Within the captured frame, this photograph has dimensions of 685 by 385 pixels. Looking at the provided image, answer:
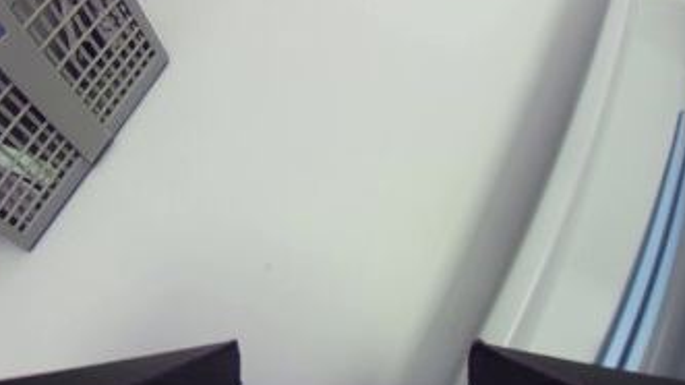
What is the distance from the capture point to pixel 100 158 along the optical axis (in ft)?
0.789

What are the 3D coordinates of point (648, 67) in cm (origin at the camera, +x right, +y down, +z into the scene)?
(16.7, -7.3, 21.3)

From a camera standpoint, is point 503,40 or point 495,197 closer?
point 495,197

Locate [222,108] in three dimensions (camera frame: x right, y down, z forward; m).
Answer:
(-0.063, -0.045, 0.241)

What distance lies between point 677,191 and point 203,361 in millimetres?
204

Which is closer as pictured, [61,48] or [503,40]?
[61,48]

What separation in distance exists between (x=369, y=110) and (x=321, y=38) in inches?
2.44

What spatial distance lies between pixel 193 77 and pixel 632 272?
24.5 centimetres

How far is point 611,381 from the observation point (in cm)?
6.1

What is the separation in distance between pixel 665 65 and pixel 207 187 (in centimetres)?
25.4

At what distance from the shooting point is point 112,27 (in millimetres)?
214

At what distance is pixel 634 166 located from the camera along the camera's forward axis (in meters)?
0.187

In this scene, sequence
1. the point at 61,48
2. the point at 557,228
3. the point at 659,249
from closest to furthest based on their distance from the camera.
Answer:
the point at 557,228 < the point at 659,249 < the point at 61,48

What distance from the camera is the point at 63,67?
0.193 metres

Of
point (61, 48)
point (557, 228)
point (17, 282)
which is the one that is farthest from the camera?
point (17, 282)

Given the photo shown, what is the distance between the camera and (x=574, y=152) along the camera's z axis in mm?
144

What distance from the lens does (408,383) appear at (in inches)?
6.35

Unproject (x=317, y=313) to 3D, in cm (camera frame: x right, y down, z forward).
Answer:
(-1.0, 4.7, 18.0)

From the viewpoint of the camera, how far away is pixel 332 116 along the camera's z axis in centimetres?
22.6

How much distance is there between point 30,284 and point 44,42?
4.95 inches

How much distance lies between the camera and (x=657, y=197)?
0.583 feet

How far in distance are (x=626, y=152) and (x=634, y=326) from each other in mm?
83

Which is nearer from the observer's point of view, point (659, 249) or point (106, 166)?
point (659, 249)
